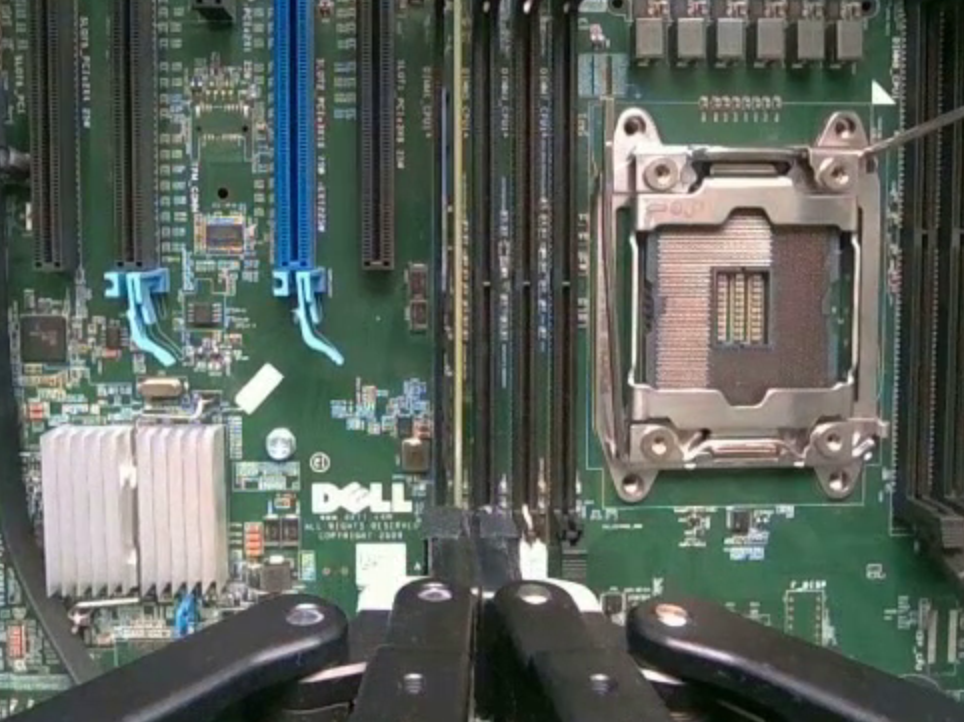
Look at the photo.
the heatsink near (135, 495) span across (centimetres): 4.5
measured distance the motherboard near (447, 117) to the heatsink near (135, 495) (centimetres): 12.5
